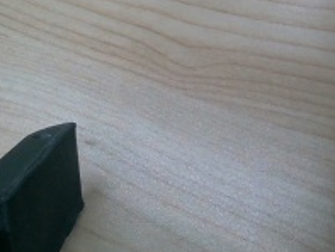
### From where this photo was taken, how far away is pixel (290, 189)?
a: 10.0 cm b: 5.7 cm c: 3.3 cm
a

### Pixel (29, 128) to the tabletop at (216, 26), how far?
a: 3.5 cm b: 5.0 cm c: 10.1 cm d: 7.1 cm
d

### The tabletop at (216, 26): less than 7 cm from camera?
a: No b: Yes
a

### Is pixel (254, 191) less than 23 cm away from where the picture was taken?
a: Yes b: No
a

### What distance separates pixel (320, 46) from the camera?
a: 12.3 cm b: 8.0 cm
a

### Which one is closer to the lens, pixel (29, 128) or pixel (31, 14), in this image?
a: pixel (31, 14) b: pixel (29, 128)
b

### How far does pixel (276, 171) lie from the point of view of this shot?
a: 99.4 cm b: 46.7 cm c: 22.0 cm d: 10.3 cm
d

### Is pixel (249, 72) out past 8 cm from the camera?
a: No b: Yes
b

